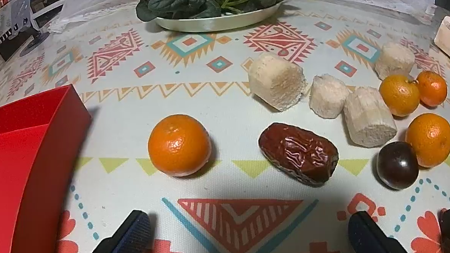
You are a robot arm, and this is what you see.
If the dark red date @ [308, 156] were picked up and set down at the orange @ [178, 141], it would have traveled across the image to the left.
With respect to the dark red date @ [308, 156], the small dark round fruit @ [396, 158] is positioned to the right in the frame.
